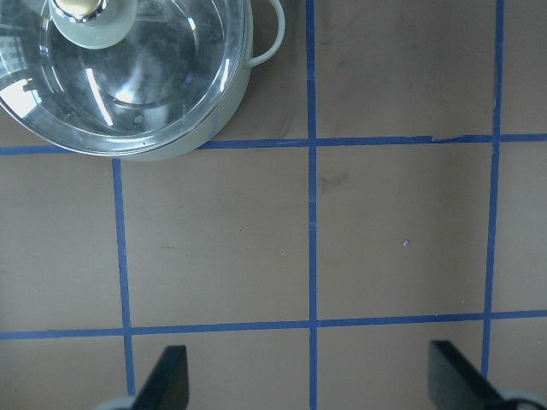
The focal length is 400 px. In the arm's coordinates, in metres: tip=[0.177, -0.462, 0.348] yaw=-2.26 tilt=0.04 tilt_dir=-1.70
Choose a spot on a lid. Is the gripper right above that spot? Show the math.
Lid: pixel (171, 95)
Spot straight below the gripper: (276, 231)
Gap right in the picture ≈ -0.101 m
Gap up in the picture ≈ 0.150 m
Picture right, in the arm's axes = (cos(yaw), sin(yaw)) = (cos(-2.26), sin(-2.26)) = (-0.636, -0.772)
Picture up, in the arm's axes = (-sin(yaw), cos(yaw)) = (0.772, -0.636)
Move = gap right × picture right + gap up × picture up = -0.101 × (-0.636, -0.772) + 0.150 × (0.772, -0.636) = (0.180, -0.017) m
Goal = tip + move = (0.177, -0.462) + (0.180, -0.017) = (0.357, -0.479) m
Distance to move = √(0.180² + (-0.017)²) = 0.181 m
Lined up (within 0.02 m)? 0.181 ≥ 0.02, so no
